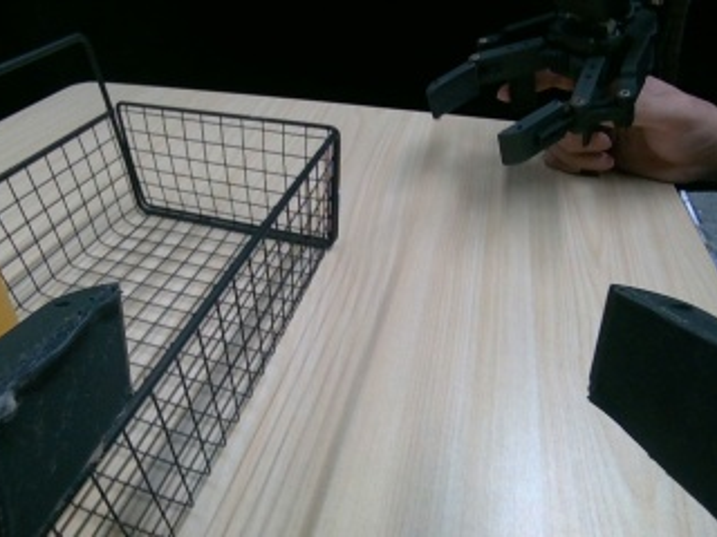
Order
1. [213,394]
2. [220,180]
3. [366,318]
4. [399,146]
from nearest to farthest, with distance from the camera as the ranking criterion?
[213,394] < [366,318] < [220,180] < [399,146]

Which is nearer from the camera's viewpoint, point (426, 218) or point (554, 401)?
point (554, 401)

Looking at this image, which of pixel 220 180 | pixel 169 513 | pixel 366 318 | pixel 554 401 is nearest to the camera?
pixel 169 513

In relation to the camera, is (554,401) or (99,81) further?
(99,81)

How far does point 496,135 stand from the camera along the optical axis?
443mm

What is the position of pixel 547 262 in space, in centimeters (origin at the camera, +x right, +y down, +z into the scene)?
(11.4, -0.3, 30.5)

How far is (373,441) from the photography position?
206mm

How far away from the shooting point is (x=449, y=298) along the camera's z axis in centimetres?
27.7

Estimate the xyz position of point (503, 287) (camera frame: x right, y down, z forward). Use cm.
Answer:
(8.2, 1.1, 28.7)

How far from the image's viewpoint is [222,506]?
0.594 feet

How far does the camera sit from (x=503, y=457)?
20.4cm

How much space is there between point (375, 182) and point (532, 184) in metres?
0.118

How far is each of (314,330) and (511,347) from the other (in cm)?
10.0

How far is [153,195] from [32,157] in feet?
0.372

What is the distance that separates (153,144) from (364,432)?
13.08 inches

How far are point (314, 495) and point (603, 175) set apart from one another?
0.331m

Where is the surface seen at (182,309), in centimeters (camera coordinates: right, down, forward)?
(-9.6, 2.3, 25.7)

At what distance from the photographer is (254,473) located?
192 mm

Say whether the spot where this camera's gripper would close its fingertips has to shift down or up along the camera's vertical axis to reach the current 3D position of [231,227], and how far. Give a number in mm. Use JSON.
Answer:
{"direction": "up", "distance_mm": 35}

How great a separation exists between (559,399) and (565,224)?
0.486ft

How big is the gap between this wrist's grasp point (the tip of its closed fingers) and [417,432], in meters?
0.118

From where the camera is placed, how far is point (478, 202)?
1.172 ft

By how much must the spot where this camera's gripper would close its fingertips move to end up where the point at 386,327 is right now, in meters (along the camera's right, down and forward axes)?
(0.015, 0.024, 0.144)

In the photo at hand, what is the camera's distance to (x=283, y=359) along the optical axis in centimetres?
23.9

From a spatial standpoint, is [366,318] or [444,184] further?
[444,184]

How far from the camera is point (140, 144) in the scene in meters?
0.418

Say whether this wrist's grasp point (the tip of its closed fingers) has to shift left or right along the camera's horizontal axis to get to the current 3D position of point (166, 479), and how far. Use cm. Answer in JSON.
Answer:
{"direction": "left", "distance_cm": 7.6}
